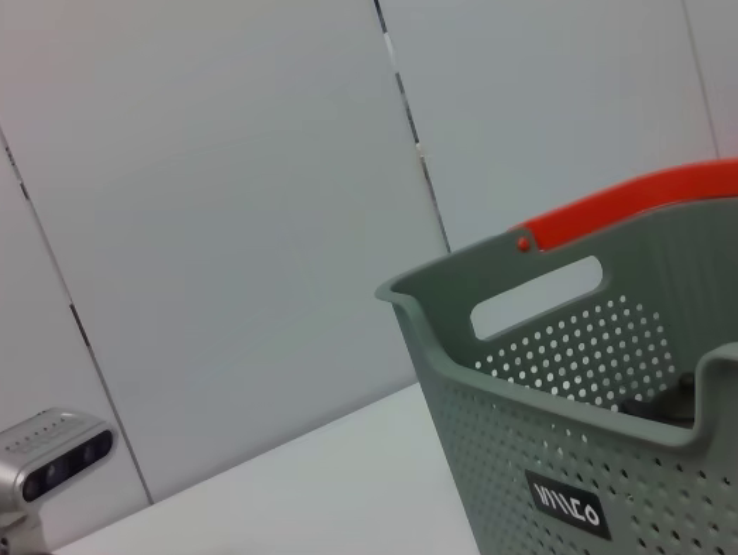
[INFO] measured depth of point x=495, y=278: 57.1 centimetres
[INFO] measured depth of point x=374, y=465: 76.2 centimetres
[INFO] measured depth of point x=321, y=520: 69.1 centimetres
[INFO] measured depth of point x=383, y=551: 61.2 centimetres
[INFO] measured depth of point x=510, y=199: 83.4 centimetres
[INFO] measured depth of point x=346, y=541: 64.4 centimetres
